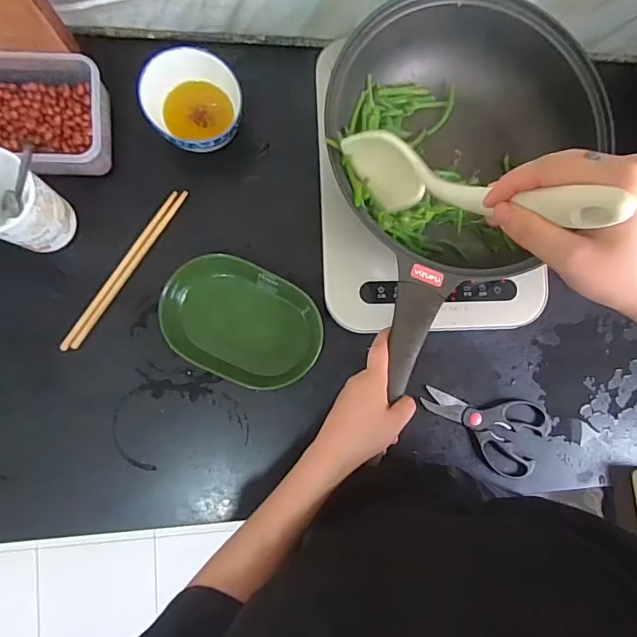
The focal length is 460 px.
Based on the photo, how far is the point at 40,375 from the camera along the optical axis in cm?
59.6

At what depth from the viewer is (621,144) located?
63.4 centimetres

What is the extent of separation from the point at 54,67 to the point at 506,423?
71.6 centimetres

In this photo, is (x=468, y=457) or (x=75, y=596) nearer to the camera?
(x=468, y=457)

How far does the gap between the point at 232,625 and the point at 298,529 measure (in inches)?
3.75

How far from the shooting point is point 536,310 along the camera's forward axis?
578mm

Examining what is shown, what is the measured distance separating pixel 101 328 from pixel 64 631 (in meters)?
1.043

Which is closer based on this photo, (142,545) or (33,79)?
(33,79)

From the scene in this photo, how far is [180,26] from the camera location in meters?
0.639

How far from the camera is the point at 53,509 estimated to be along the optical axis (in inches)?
21.86

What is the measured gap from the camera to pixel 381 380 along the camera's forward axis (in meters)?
0.438

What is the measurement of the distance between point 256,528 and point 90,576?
1108mm

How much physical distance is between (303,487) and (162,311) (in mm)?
292

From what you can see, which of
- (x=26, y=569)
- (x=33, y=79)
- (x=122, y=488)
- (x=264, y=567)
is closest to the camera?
(x=264, y=567)

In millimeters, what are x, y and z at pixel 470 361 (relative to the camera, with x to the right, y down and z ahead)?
(209, 61, 604)

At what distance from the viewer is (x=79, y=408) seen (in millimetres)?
595

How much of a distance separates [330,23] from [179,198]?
292 mm

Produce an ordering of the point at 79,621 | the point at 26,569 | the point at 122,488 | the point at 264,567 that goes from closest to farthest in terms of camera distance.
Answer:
the point at 264,567 → the point at 122,488 → the point at 79,621 → the point at 26,569

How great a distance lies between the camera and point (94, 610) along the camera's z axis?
1.220m

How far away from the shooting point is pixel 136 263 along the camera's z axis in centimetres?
62.0

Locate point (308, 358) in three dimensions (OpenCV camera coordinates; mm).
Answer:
(-10, 54, 597)

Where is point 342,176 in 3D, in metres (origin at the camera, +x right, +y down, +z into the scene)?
(0.029, -0.147, 0.501)
